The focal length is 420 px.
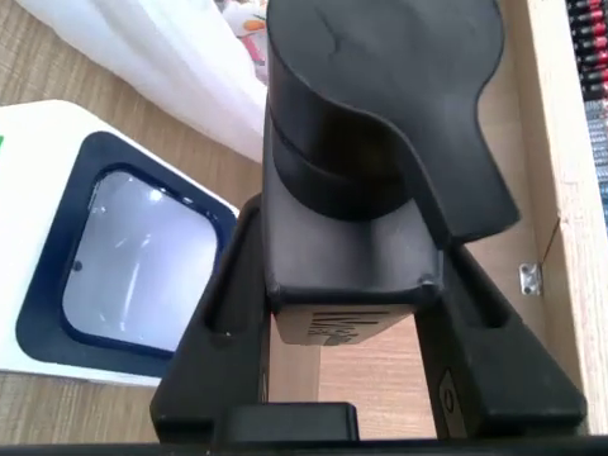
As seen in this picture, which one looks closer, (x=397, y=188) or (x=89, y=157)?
(x=397, y=188)

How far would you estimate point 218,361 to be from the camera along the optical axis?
0.074 meters

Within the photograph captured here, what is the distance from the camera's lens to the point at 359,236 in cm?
8.4

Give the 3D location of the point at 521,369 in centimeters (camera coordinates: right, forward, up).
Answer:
(3.9, 7.3, -2.5)

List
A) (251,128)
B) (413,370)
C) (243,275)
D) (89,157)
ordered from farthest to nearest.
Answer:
(413,370), (251,128), (89,157), (243,275)

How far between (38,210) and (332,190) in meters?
0.105

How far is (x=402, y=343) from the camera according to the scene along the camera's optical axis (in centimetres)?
41.5

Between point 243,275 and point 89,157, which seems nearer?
point 243,275

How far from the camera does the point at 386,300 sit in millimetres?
82

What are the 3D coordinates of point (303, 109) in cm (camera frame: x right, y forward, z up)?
(0.0, 6.1, 1.8)

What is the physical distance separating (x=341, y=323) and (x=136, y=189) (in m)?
0.102

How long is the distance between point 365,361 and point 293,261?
0.370m

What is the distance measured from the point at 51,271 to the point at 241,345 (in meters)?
0.085

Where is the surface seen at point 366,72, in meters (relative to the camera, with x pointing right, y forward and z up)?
(0.009, 0.057, 0.022)

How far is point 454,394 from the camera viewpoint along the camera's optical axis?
7.9 cm

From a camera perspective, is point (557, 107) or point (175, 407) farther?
point (557, 107)

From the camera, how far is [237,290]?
89 mm

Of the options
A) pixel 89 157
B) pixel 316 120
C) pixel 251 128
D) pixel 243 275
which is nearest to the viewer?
pixel 316 120

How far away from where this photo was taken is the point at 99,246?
0.467 feet

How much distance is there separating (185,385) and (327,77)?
55 mm

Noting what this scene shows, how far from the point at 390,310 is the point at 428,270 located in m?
0.012

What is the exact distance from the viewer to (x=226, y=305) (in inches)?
3.40

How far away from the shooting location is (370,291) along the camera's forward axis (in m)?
0.082
